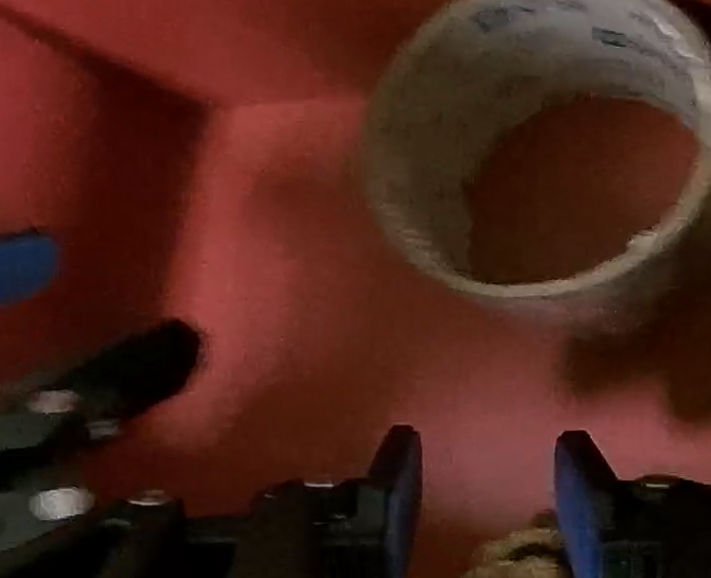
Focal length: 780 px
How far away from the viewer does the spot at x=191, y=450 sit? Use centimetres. 26.5 centimetres
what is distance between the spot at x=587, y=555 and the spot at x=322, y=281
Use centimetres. 16.8 centimetres
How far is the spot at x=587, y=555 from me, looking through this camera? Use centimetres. 9.4 centimetres
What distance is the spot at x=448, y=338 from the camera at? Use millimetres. 225 millimetres
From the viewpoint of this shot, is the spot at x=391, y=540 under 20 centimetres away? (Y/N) Y
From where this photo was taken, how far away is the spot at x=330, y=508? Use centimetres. 9.6 centimetres
